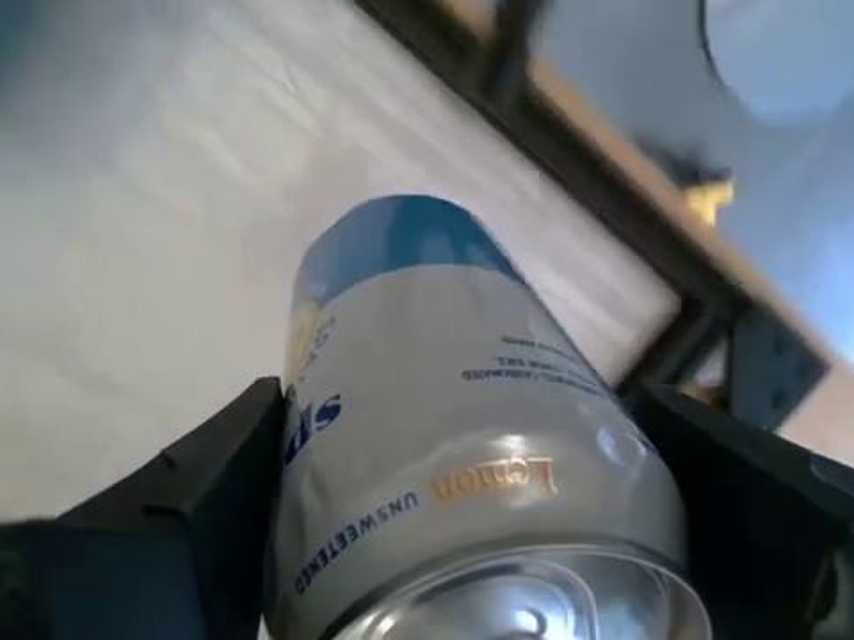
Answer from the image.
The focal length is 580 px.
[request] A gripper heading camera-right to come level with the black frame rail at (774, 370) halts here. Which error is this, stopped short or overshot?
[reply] Stopped short.
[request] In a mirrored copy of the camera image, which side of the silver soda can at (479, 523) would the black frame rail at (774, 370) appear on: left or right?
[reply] Left.
